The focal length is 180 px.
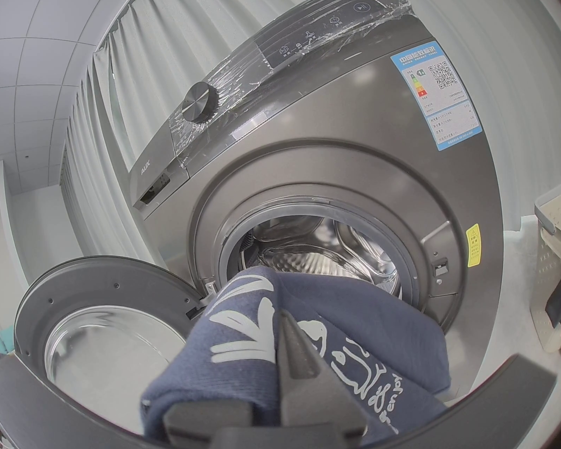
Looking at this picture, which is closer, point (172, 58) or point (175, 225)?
point (175, 225)

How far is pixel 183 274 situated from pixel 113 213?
4.689 feet

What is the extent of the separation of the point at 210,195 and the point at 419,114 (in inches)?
11.37

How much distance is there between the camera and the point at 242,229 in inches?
10.36

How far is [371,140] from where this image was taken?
0.170 m

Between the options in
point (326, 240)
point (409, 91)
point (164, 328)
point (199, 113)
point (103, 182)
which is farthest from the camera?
point (103, 182)

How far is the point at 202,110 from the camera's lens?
7.63 inches

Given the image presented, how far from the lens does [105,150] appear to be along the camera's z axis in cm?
97.4

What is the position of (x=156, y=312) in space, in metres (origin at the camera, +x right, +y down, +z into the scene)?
(-0.213, 0.159, 0.260)

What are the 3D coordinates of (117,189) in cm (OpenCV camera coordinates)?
(-122.7, -25.0, 104.3)

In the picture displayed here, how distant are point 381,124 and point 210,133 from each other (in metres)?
0.209

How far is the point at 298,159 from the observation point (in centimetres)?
20.7

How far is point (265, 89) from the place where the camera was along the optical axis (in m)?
0.177

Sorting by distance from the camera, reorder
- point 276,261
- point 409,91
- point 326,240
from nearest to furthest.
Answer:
point 409,91, point 326,240, point 276,261

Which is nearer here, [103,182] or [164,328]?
[164,328]

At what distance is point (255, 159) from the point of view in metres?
0.223

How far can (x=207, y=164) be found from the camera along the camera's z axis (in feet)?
0.788

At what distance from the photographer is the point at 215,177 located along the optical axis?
9.68 inches

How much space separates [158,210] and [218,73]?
274 mm

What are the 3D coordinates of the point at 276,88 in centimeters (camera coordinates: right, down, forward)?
(-0.2, -15.3, 17.5)

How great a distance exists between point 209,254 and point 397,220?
29.8 centimetres

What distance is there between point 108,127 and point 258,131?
5.401 ft
